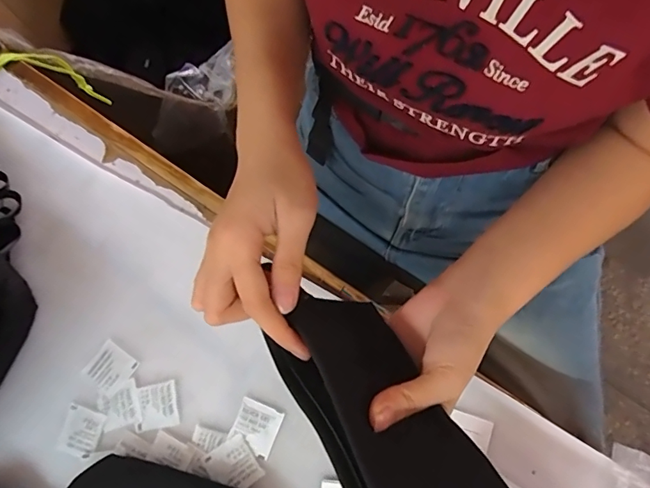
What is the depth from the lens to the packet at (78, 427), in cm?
42.5
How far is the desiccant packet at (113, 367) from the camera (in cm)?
43.5
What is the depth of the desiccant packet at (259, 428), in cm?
41.5
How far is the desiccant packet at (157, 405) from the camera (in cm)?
42.3
